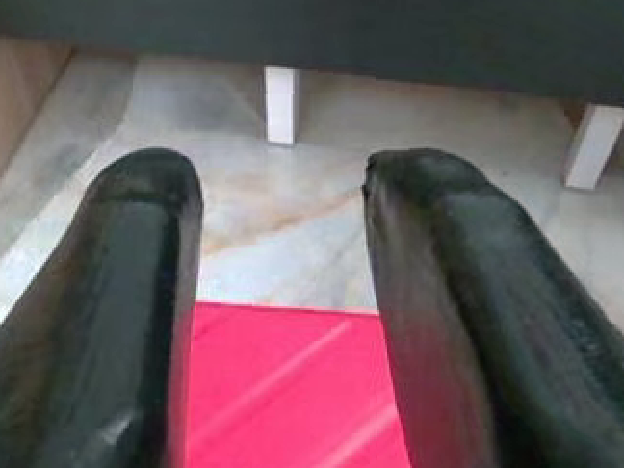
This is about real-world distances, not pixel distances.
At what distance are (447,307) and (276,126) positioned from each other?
39.55 inches

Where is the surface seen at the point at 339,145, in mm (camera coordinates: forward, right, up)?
(1095, 37, 126)

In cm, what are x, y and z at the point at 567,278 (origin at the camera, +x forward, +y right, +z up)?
(7.0, 2.2, -0.4)

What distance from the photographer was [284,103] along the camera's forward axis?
101.9cm

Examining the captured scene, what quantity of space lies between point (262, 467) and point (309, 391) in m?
0.042

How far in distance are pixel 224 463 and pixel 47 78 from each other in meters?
0.887

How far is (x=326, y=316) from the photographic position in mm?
402

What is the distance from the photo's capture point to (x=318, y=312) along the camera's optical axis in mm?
404

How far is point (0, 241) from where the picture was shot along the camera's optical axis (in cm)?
97.0

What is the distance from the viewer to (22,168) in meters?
1.049

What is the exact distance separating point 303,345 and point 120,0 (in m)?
0.567

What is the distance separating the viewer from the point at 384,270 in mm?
97

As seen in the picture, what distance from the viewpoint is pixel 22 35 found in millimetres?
874

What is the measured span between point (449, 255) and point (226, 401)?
315 millimetres

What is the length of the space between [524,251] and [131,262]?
3.5 centimetres

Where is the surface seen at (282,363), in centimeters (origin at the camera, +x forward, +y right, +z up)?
(38.5, -1.6, -6.3)

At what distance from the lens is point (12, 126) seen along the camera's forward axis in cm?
102.4

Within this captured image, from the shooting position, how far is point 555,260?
72mm
